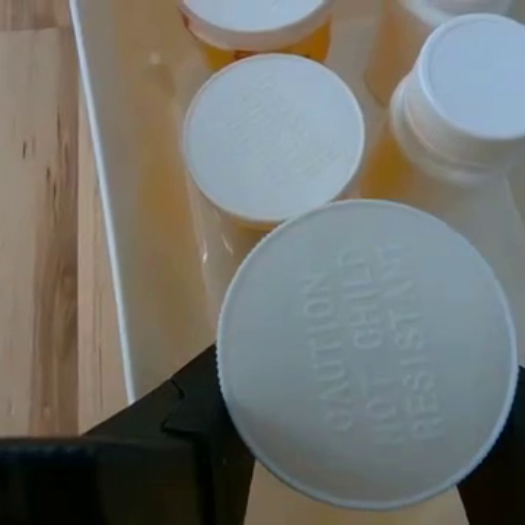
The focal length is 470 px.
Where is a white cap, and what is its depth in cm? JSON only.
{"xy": [366, 350], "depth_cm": 7.6}
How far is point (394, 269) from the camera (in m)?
0.079
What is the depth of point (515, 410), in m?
0.069
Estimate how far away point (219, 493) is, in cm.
6.9
